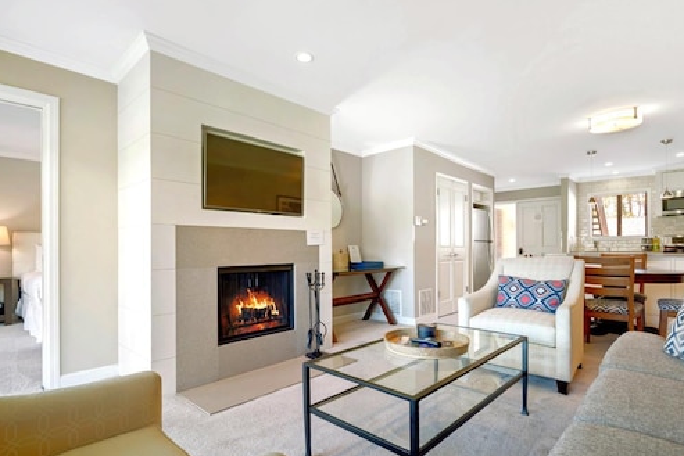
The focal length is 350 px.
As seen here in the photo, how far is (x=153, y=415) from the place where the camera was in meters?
1.21

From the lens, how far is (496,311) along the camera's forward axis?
279 centimetres

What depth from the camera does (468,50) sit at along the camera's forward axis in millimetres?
2653

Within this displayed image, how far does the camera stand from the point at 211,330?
8.65 feet

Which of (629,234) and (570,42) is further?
(629,234)

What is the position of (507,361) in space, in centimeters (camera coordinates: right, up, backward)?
(120, -97, -253)

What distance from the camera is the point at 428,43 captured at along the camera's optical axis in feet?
8.39

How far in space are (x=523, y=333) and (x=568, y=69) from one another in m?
2.14

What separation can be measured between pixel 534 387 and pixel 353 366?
153 cm

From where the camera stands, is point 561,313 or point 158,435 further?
point 561,313

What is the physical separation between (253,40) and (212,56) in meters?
0.37

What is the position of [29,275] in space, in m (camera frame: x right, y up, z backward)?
(-3.95, -0.61, -4.45)

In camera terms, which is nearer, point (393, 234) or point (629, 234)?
point (393, 234)

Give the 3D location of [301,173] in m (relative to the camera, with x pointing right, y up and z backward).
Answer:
(-0.38, 0.50, -3.35)

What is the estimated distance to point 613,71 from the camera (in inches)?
116

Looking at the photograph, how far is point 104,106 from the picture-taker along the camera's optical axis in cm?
282

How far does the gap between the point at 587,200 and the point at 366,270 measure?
570 cm

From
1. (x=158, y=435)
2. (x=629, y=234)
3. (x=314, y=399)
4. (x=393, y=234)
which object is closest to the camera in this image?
(x=158, y=435)

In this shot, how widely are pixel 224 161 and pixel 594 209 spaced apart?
7.46 metres

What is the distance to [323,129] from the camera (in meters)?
3.60

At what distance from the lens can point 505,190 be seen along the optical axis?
828 cm

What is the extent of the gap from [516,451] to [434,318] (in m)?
3.27

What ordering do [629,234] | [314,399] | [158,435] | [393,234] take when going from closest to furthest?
[158,435], [314,399], [393,234], [629,234]
